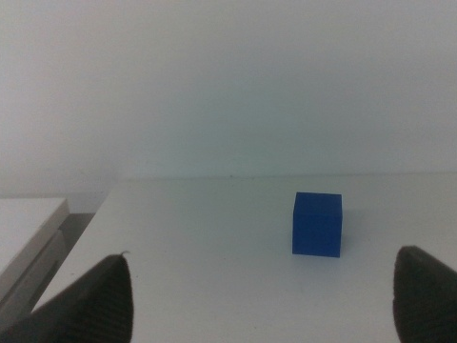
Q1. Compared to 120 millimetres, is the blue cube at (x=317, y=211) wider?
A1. no

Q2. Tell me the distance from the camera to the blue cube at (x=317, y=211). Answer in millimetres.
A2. 451

